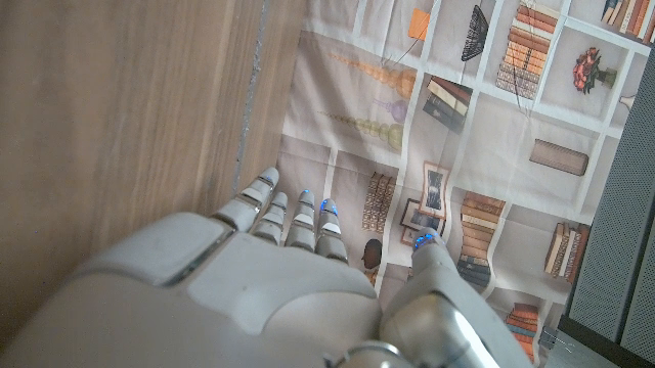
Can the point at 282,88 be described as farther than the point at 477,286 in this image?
No

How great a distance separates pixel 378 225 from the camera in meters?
0.556

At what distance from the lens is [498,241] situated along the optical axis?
58.4cm

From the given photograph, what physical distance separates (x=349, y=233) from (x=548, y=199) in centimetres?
50.6

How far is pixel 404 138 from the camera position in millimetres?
525

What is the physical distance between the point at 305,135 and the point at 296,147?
33 millimetres

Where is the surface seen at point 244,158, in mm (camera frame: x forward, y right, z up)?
(270, -103, 36)

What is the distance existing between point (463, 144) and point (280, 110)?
1.380 feet

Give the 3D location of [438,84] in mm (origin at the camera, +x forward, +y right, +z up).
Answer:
(518, 242, 226)

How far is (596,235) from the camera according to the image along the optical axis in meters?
1.103

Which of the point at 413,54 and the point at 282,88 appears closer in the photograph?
the point at 282,88

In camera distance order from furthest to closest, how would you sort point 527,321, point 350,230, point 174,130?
point 527,321 → point 350,230 → point 174,130

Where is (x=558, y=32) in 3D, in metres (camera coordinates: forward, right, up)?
(0.525, 0.520, 0.339)

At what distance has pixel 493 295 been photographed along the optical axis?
23.65 inches

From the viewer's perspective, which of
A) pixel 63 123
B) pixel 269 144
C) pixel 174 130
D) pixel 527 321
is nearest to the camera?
pixel 63 123

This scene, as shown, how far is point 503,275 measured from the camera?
59.8cm

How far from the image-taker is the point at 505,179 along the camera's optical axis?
1.830 ft

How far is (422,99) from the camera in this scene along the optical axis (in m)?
0.520

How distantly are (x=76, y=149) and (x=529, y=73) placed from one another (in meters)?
0.750

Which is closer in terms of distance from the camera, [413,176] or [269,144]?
[269,144]

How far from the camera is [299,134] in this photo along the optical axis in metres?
0.516

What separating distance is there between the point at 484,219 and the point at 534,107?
268 mm

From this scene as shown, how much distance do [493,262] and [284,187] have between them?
0.560 meters
